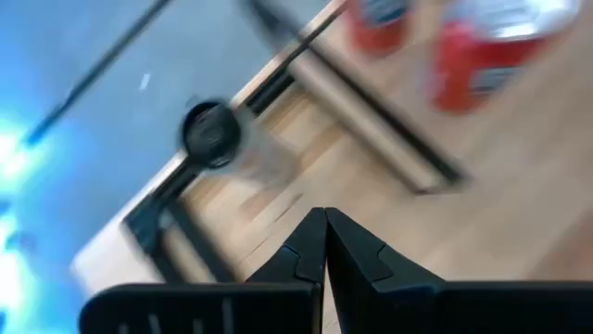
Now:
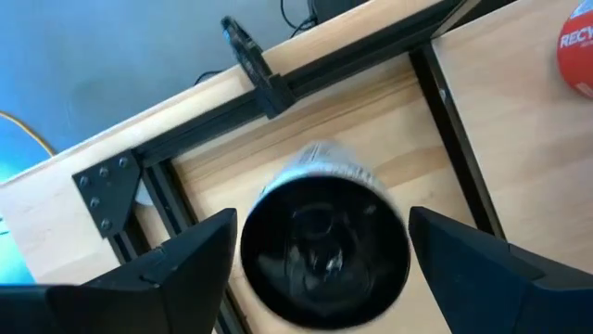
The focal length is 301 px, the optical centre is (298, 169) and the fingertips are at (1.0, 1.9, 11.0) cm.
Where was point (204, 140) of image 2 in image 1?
[194, 176]
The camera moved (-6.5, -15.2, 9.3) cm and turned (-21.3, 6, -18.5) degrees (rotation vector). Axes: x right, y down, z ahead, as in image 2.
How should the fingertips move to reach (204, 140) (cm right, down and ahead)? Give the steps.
In image 1: (194, 176)
Lens distortion: small
Without the rotation = (194, 176) rotated by (21.3, -6, 18.5) degrees = (170, 14)
Parallax in y = 14 − 140 = -126 px
Pixels from centre = 14 − 169 = -155 px
Depth = (focal length × move down − pixels from centre × move ahead) / parallax = (301 × (-15.2) − (-155) × 9.3) / (-126) = (-4575.2 − (-1441.5)) / (-126) = -3133.7 / (-126) = 24.9 cm
Right of the camera = (x − centre x) × depth / focal length = (204 − 298) × 24.9 / 301 = -7.8 cm
Down from the camera = (y − centre y) × depth / focal length = (140 − 169) × 24.9 / 301 = -2.4 cm
From the fingertips = (right, down, depth) − fingertips = (-7.8, -2.4, 24.9) − (1.0, 1.9, 11.0) = (-8.8, -4.3, 13.9) cm
Between the fingers? no
